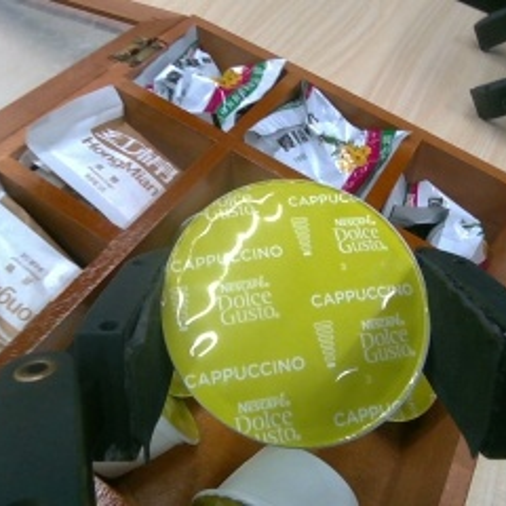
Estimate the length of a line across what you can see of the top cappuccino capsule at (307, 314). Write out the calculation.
Real size: about 4.9 cm
Edge pixels: (163, 314), (426, 314)
Size in pixels = 426 - 163 = 263 px
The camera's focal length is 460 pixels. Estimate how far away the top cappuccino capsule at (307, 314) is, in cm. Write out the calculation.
Distance from the camera = focal length * real size / size in pixels = 460 * 4.9 / 263 = 8.6 cm
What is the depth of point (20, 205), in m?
0.171
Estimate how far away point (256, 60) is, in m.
0.228
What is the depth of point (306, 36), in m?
0.337
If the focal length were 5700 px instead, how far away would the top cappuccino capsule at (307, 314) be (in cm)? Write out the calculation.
Distance from the camera = focal length * real size / size in pixels = 5700 * 4.9 / 263 = 106.2 cm
